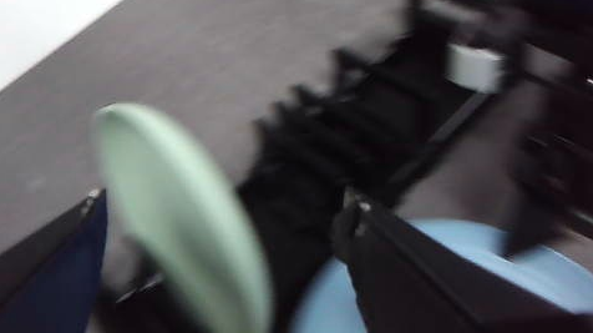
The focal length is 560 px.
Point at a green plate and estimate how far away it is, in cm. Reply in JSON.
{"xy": [181, 240], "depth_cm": 45.7}
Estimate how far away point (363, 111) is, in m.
0.480
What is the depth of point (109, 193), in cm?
59.2
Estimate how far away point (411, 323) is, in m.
0.095
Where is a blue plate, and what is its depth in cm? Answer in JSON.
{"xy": [543, 271], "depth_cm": 32.0}
